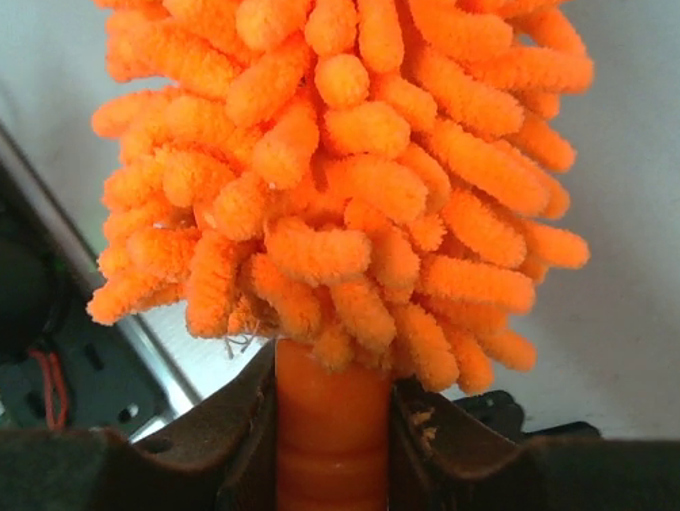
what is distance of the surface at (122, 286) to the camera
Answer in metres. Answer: 0.094 m
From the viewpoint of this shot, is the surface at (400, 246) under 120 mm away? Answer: yes
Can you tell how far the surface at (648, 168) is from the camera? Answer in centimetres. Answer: 26.9 cm
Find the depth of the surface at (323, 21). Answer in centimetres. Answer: 8.6 cm
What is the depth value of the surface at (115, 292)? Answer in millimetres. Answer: 94 mm
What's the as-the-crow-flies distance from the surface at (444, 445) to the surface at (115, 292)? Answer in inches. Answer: 2.4 in
